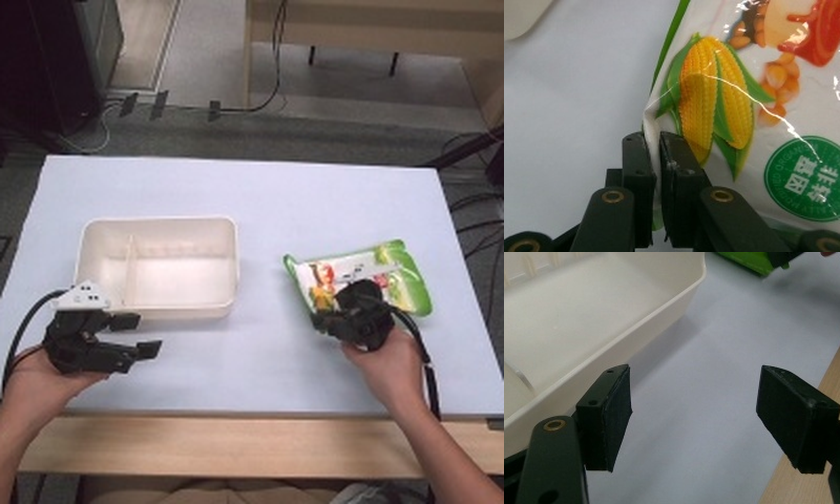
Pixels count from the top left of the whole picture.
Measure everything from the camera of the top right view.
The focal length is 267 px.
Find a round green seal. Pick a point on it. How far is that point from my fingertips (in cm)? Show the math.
Where the fingertips would meet: at (657, 162), depth ~ 11.2 cm
Round green seal: at (813, 179), depth ~ 8.5 cm
Ahead = object depth - fingertip depth = 8.5 - 11.2 = -2.7 cm
Right of the fingertips ~ 4.9 cm
Down from the fingertips ~ 0.4 cm
Straight-line distance = sqrt(ahead**2 + right**2 + down**2) = sqrt((-2.7)**2 + 4.9**2 + 0.4**2) = 5.6 cm
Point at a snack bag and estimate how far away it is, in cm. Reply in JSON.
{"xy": [800, 92], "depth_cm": 8.8}
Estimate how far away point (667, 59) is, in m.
0.097
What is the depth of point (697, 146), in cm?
9.4
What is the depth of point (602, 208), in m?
0.067
